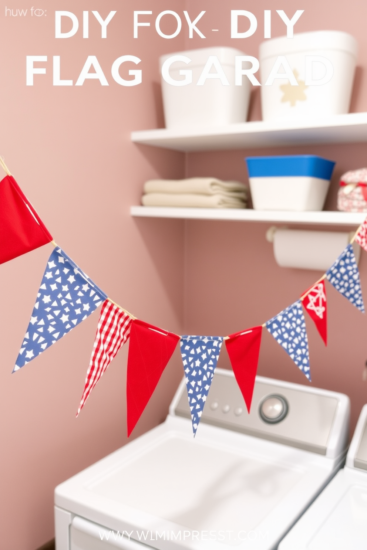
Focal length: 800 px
Looking at the picture, what's the actual width of the white storage bin seen at column 309, row 75 (m)? A rough figure will do. Just the number.
Answer:
0.4
Length of the white paper towel holder (m)? A rough figure will do. Just the number.
Answer:
0.3
how long is the thing, the dryer control panel seen at column 272, row 411
Answer in m. A rough figure will do. Just the number.
Answer:
0.6
What does the folded beige towel seen at column 192, row 200 measure lengthwise (m)? A rough figure will do. Just the number.
Answer:
0.4
